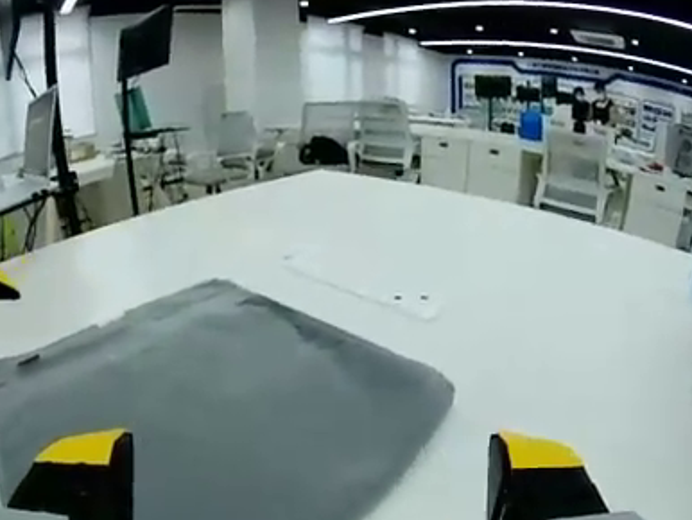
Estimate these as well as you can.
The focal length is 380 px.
Query: Who's farther from the camera here, pixel x=354, y=69 or pixel x=606, y=354?
Result: pixel x=354, y=69
Query: Guess how far pixel x=196, y=278 is from the lens. (Unit: meters)
Result: 0.51m
Query: At what distance from the camera does pixel x=397, y=104 appear? (Unit: meters)
Result: 2.76m
Query: Ranking pixel x=597, y=228 and pixel x=483, y=176 by distance from the camera, which comes out farther?
Result: pixel x=483, y=176
Query: What's the z-distance of pixel x=531, y=173 from the camera? (Unit: meters)
Result: 2.45m
